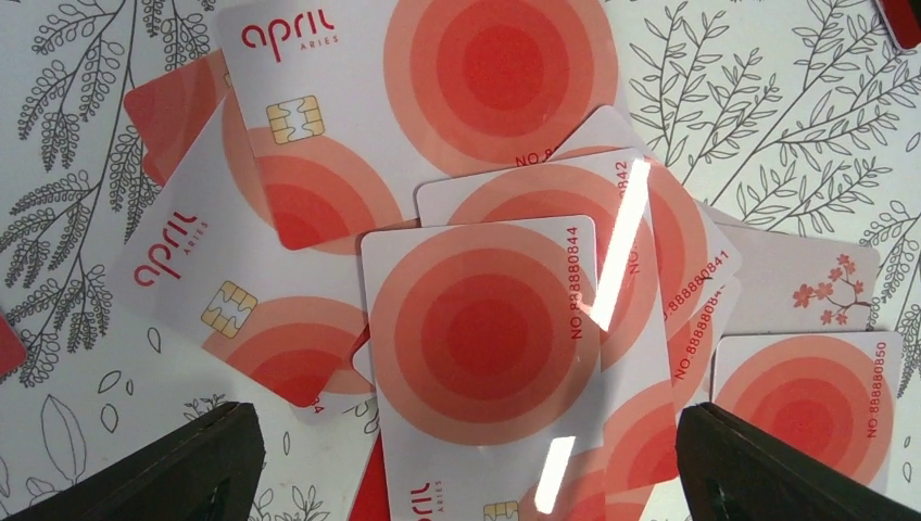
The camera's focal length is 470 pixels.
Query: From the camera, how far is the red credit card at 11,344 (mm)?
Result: 104 mm
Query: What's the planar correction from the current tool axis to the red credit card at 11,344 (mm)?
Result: 103 mm left, 10 mm up
